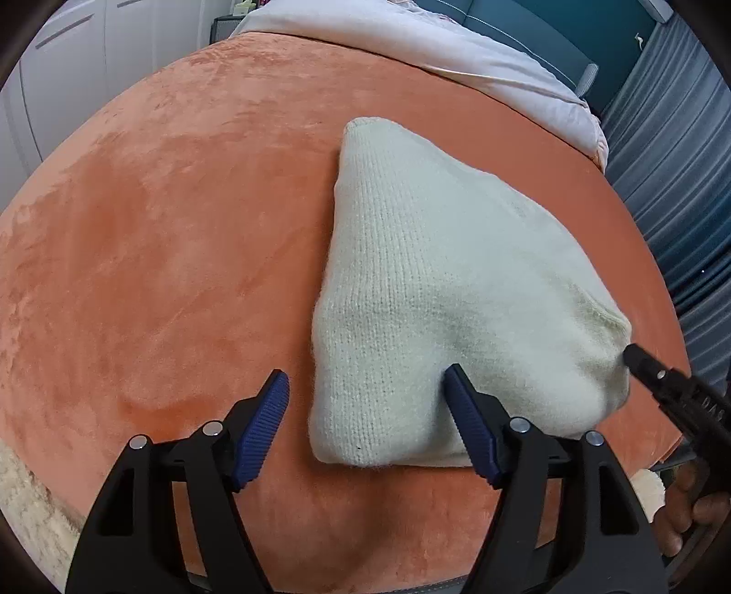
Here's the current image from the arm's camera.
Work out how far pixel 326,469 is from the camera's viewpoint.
About 13.1 cm
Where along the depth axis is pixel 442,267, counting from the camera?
About 12.3 cm
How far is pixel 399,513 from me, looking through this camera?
About 12.8 cm
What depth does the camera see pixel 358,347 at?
About 11.0 cm
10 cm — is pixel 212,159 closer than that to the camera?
No
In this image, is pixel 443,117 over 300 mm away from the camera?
Yes
